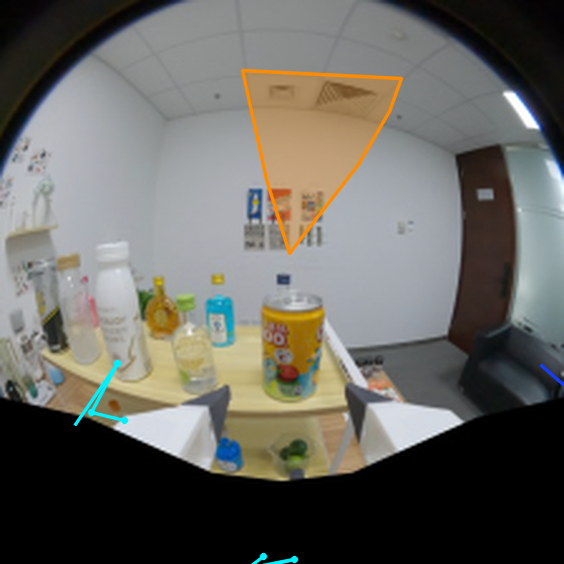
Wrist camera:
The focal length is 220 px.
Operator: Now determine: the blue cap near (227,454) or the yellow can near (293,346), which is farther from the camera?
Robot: blue cap
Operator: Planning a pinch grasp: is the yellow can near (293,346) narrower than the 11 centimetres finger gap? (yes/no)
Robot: yes
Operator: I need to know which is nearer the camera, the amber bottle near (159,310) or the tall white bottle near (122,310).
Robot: tall white bottle
